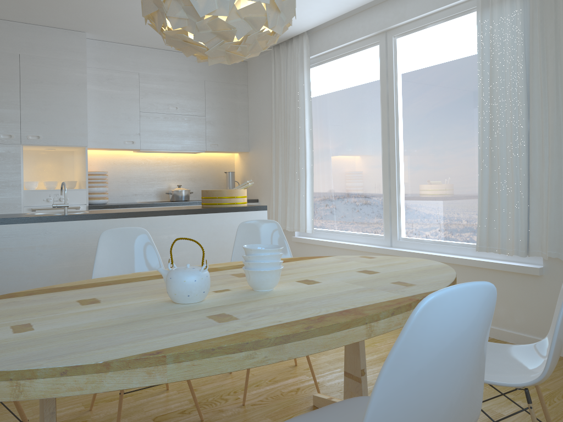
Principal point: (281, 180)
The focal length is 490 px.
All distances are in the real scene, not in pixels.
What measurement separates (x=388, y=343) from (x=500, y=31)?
2.26 metres

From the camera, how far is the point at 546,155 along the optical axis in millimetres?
3042

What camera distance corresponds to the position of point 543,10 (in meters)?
3.06

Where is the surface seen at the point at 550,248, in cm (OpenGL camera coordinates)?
(164, -41, -297)

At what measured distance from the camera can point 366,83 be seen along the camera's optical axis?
15.0 feet

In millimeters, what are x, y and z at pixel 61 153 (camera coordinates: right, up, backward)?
(-2398, 291, -5299)

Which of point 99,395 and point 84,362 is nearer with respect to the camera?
point 84,362

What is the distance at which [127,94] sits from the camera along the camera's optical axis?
5.34m

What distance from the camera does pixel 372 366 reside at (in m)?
2.94

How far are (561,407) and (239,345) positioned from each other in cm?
201

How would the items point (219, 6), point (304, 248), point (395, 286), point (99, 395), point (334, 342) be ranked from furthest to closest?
point (304, 248) > point (99, 395) > point (395, 286) > point (219, 6) > point (334, 342)

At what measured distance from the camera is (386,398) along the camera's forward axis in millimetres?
936

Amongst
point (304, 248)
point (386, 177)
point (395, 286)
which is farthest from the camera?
point (304, 248)

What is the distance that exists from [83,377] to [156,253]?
5.33ft

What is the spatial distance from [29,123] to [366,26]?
10.8ft

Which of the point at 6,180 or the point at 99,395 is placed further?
the point at 6,180

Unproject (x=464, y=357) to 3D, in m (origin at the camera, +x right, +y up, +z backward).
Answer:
(0.38, -0.37, -1.01)

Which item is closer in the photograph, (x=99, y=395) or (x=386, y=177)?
(x=99, y=395)

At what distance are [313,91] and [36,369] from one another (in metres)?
4.51

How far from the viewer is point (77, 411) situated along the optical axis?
2429mm

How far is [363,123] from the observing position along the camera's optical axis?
182 inches

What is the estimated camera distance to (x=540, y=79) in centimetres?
307

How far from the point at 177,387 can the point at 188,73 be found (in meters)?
3.92
